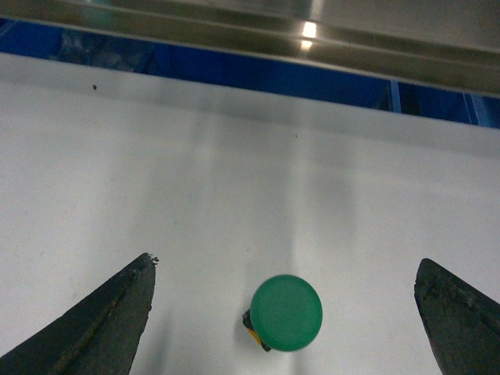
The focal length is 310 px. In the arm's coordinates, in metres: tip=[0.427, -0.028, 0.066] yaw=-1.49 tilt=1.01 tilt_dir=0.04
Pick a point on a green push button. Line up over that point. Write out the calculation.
Green push button: at (286, 312)
Spot straight below the gripper: (263, 297)
Gap right in the image ≈ 0.012 m
Gap up in the image ≈ -0.007 m
Image right, in the arm's axes = (cos(yaw), sin(yaw)) = (cos(-1.49), sin(-1.49)) = (0.081, -0.997)
Image up, in the arm's axes = (-sin(yaw), cos(yaw)) = (0.997, 0.081)
Move = gap right · image right + gap up · image up = 0.012 · (0.081, -0.997) + (-0.007) · (0.997, 0.081) = (-0.006, -0.013) m
Goal = tip + move = (0.427, -0.028) + (-0.006, -0.013) = (0.421, -0.041) m
Distance to move = √((-0.006)² + (-0.013)²) = 0.014 m
Already lined up (within 0.02 m)? 0.014 < 0.02, so yes
